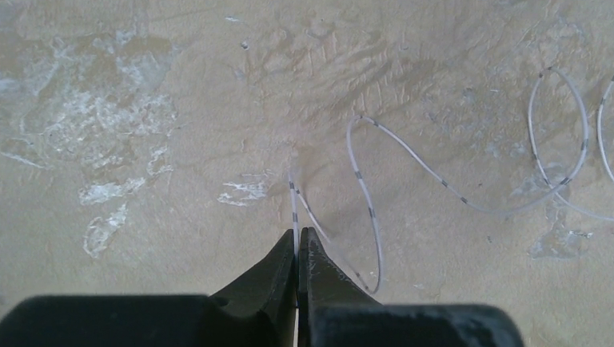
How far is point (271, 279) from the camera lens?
87 millimetres

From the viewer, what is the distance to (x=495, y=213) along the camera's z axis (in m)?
0.182

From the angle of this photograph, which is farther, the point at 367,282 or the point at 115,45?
the point at 367,282

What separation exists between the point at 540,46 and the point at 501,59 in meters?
0.021

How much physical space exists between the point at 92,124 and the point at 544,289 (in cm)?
25.9

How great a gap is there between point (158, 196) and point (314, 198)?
0.260ft

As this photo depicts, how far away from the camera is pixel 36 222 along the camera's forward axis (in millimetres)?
177

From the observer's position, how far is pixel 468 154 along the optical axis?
0.177 meters

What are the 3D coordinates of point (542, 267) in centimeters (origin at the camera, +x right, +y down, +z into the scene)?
(13.3, 5.3, 18.8)

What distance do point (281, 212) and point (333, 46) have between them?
0.087 meters

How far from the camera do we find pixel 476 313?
0.032 m

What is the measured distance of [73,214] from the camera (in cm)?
17.7

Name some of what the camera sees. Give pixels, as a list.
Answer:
- cables [364, 192]

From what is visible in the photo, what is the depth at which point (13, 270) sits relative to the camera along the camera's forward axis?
181 millimetres

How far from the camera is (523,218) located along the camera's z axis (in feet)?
0.600

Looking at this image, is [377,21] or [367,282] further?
[367,282]

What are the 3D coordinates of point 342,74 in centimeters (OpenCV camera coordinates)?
(1.8, -4.9, 16.9)
